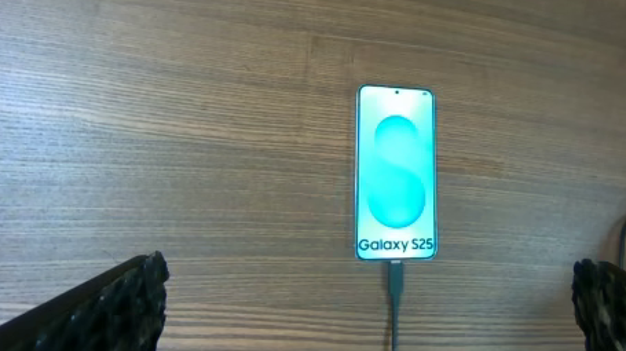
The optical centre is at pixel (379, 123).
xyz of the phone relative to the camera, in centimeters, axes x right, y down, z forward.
(1.6, 5.2, 37.7)
